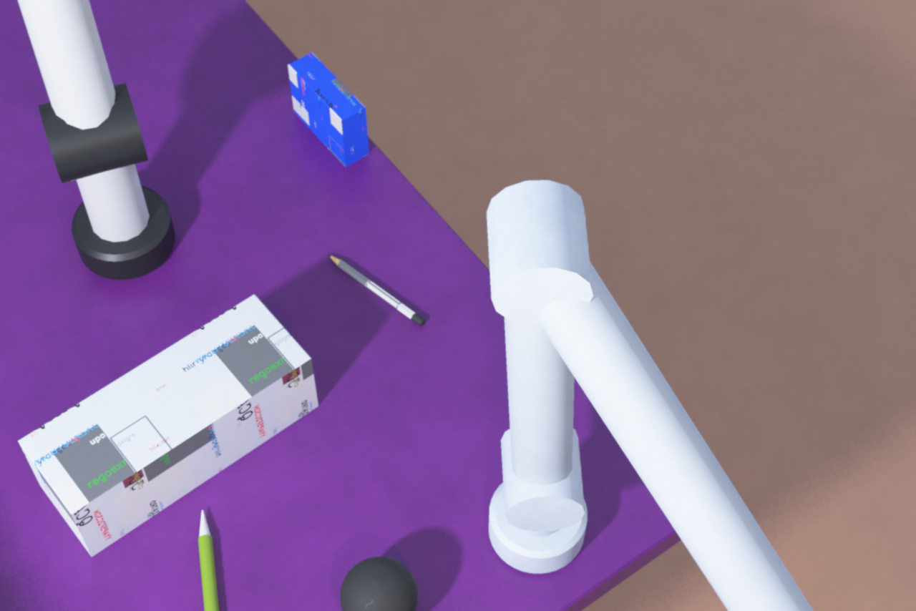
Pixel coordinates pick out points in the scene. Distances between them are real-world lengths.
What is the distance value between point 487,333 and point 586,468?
149mm

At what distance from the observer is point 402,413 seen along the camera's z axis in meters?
1.18

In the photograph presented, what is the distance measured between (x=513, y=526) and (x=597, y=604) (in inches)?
37.34

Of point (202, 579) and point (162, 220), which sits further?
point (162, 220)

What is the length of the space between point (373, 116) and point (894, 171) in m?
0.87

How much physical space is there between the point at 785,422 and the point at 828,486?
0.12 m

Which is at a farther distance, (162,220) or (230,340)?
(162,220)

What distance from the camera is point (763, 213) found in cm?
237.4

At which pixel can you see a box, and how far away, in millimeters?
(328, 109), 1287 millimeters

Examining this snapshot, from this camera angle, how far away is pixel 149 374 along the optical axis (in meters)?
1.12

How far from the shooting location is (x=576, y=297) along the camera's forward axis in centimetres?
81.2

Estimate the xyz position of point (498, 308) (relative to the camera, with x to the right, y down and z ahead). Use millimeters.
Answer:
(23, 2, 819)

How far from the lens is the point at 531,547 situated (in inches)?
42.51

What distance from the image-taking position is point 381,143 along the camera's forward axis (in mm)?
2456

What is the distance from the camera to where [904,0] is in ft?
8.70

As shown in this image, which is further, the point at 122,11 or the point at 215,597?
the point at 122,11

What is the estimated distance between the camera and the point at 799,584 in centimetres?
201.1

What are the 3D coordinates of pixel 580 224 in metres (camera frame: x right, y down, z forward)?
(0.068, -0.045, 0.820)
